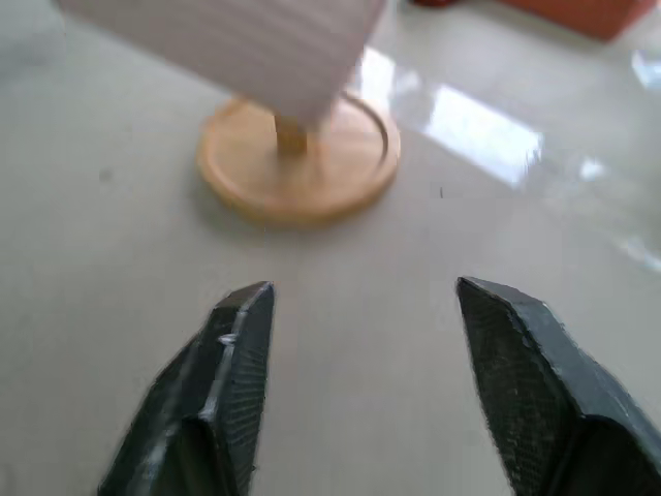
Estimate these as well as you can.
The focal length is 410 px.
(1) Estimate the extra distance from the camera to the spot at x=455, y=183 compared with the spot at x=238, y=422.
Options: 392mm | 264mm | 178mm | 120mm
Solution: 178mm
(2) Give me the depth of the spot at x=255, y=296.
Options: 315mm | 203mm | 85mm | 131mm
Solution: 85mm
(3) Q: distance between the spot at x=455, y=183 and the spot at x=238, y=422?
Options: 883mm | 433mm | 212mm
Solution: 212mm
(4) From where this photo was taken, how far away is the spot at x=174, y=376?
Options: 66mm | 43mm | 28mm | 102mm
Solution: 66mm
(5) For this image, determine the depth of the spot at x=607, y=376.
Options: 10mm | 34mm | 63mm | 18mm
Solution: 63mm
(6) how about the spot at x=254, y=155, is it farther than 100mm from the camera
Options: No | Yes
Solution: Yes
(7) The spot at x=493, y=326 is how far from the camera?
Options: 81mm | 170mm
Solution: 81mm
